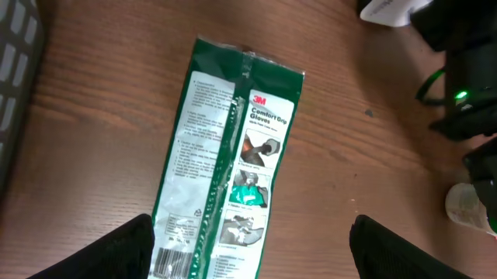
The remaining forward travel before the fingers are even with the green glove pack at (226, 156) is 17.8cm.
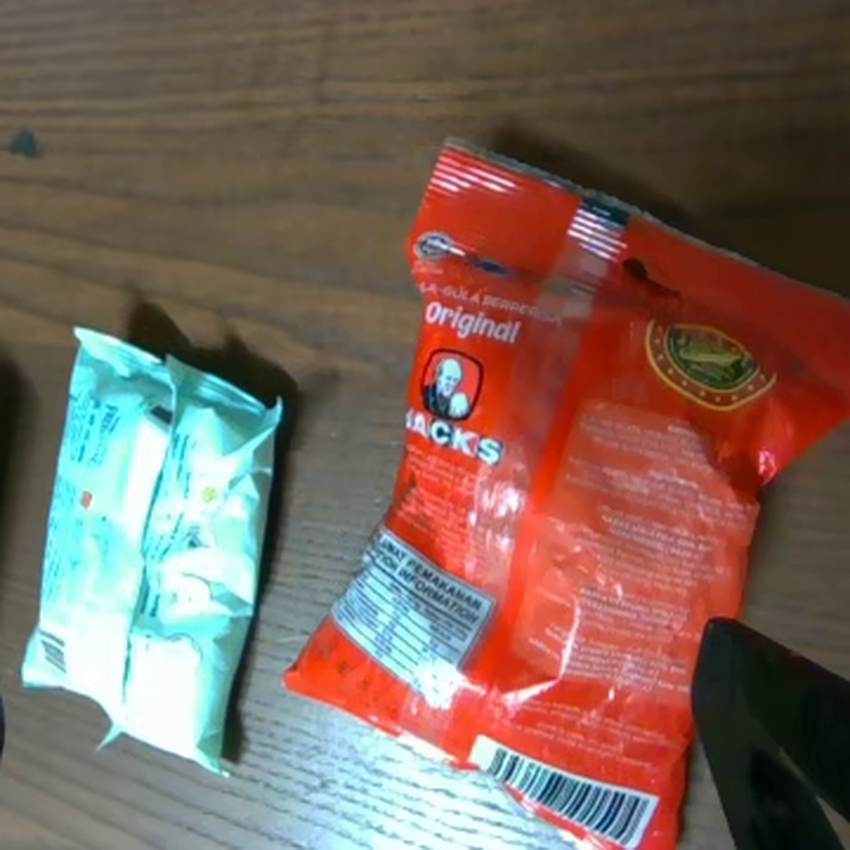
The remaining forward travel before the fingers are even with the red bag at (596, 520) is 7.3cm.
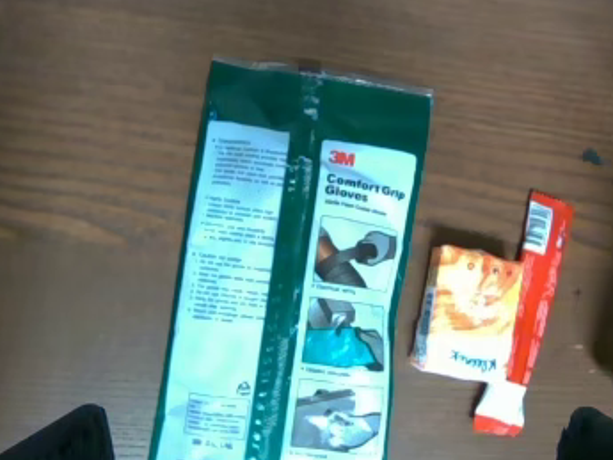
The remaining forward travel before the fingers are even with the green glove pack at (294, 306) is 21.1cm.
